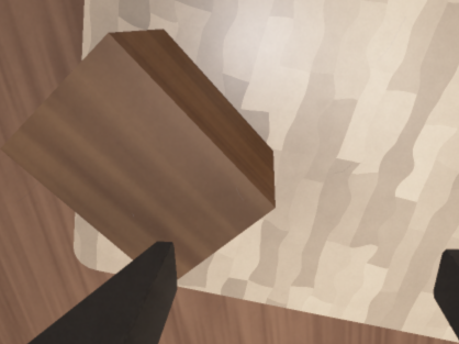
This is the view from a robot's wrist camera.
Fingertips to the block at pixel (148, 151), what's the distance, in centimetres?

4.9

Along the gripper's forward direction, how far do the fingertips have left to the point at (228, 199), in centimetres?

0.9

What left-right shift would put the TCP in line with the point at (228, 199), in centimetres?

2.0 left

